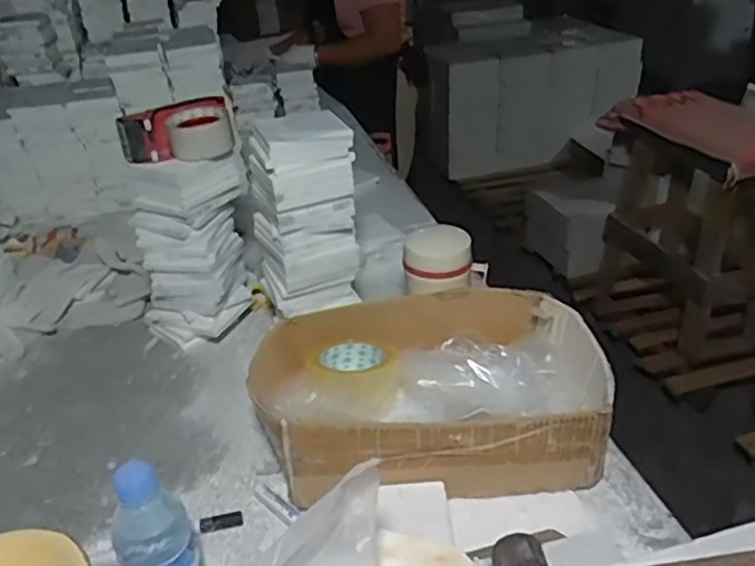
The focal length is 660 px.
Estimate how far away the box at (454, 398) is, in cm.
75.5
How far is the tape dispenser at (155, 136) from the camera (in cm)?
86.9
